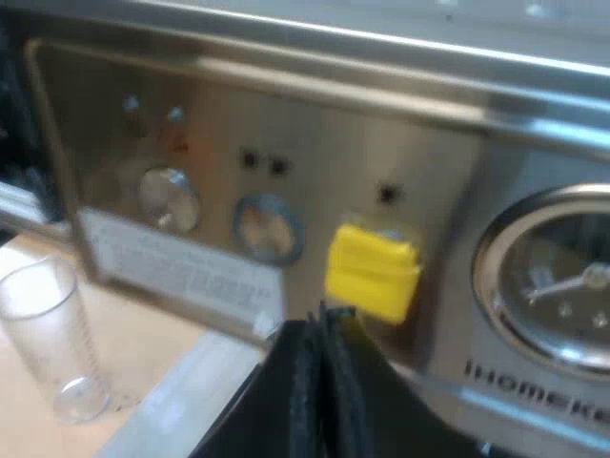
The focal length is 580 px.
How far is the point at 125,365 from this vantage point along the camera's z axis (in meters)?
0.461

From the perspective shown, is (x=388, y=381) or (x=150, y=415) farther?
(x=150, y=415)

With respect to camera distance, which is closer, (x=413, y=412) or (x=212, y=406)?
(x=413, y=412)

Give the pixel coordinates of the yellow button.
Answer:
[372,272]

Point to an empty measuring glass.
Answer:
(52,334)

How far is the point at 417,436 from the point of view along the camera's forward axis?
0.265 feet

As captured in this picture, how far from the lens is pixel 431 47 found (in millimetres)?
262

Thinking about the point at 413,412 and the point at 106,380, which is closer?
the point at 413,412

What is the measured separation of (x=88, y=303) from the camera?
518mm

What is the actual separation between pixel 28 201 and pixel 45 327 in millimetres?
257

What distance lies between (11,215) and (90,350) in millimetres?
237

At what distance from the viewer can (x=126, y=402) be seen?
0.435 metres

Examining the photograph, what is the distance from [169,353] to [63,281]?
114mm

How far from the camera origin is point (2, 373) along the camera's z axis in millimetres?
457

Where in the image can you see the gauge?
(562, 286)

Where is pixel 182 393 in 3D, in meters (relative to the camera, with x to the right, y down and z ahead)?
(-0.098, 0.116, 0.439)

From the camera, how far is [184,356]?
46.7 cm

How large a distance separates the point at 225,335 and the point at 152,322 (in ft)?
0.219

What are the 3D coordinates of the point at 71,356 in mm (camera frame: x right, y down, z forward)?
(-163, 79, 395)

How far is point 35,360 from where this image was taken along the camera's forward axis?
38.0cm
